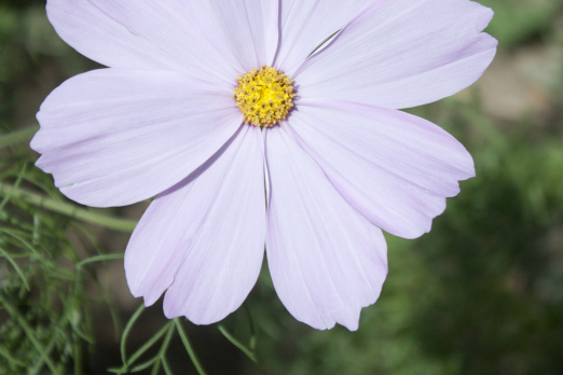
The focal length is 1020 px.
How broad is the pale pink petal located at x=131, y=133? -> Around 2.1 cm, I'd say.
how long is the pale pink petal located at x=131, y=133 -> Around 3.3 cm, longest side.
